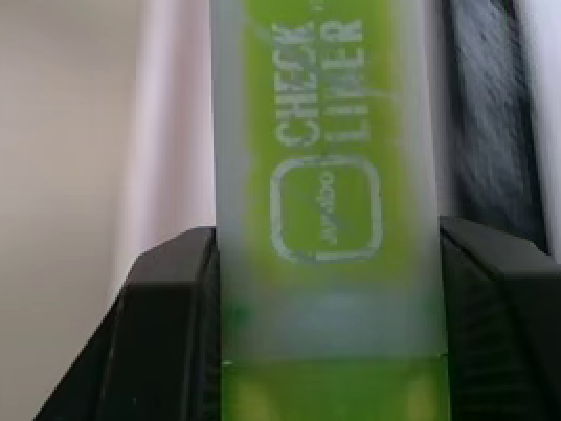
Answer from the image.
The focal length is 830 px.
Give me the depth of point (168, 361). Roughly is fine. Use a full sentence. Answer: Point (168, 361) lies at roughly 7 cm from the camera.
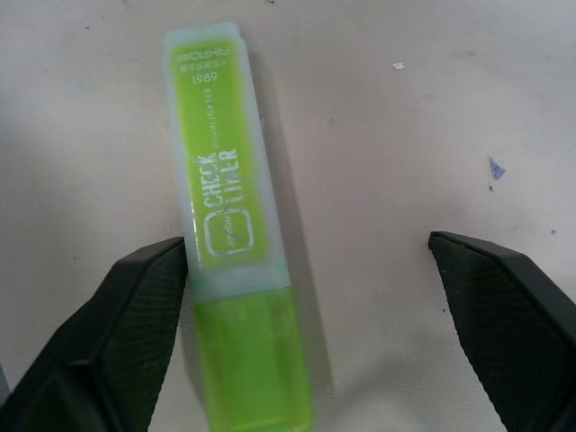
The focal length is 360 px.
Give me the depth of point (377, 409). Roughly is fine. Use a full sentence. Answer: Point (377, 409) lies at roughly 9 cm from the camera.
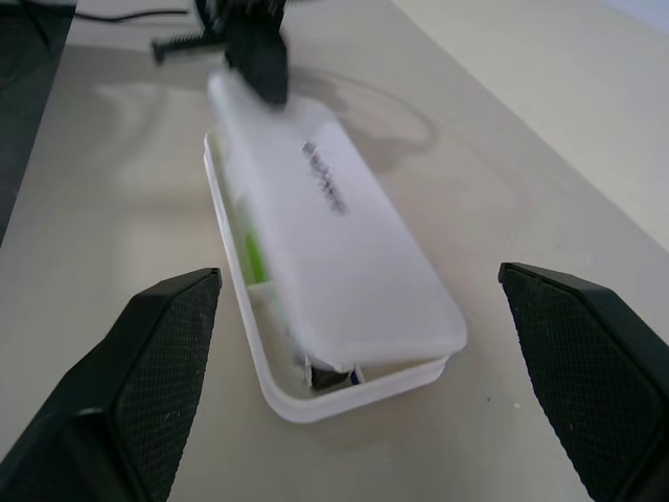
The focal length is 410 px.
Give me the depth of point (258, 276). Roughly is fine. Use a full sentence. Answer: Point (258, 276) lies at roughly 21 cm from the camera.
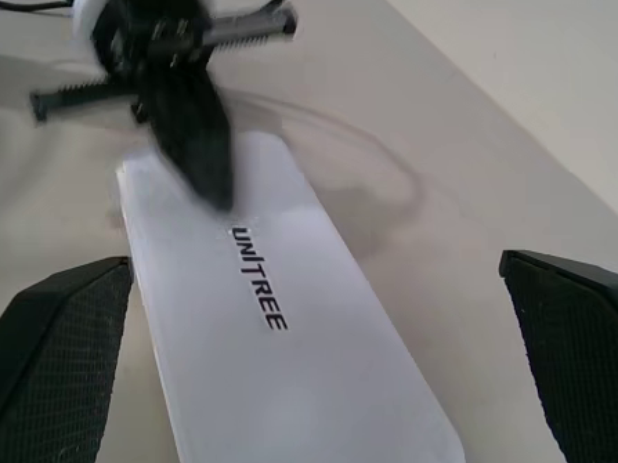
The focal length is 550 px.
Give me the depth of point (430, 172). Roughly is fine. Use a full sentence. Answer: Point (430, 172) lies at roughly 33 cm from the camera.
